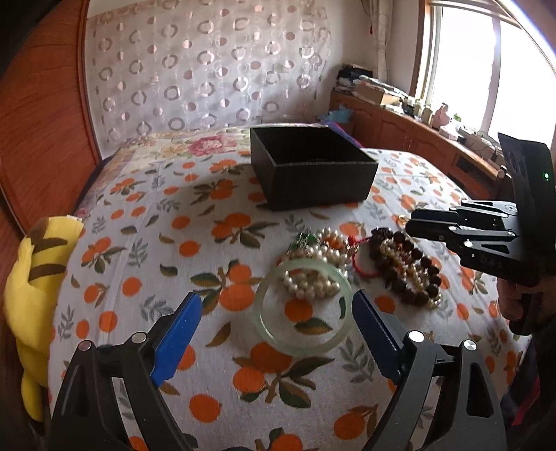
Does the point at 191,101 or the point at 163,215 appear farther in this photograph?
the point at 191,101

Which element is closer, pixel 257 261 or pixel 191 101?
pixel 257 261

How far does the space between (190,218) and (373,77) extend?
2.33 metres

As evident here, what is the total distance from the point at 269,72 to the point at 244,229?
2.05m

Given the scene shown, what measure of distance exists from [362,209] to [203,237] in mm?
185

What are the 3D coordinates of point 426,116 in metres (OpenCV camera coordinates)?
(1.200, -0.964, 1.209)

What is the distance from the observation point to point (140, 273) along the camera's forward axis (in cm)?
16.4

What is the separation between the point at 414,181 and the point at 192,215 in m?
0.36

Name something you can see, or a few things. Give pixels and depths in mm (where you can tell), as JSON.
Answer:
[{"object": "pearl strand", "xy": [312, 281]}, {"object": "bed", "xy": [146, 243], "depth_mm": 189}, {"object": "green bangle", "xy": [304, 308]}, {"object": "black box", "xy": [312, 173], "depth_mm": 205}, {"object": "yellow plush", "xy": [31, 277]}]

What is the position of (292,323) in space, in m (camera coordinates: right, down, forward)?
(0.010, 0.063, 0.146)

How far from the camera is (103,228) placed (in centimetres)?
19.9

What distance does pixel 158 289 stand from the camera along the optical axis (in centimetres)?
15.5

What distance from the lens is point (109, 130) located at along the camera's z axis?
137.6cm

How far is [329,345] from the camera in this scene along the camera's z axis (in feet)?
0.44

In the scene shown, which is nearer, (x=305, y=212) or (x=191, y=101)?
(x=305, y=212)

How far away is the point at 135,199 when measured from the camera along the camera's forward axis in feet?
0.79

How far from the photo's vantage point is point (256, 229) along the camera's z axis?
0.21 meters

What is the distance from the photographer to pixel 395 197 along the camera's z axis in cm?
27.3
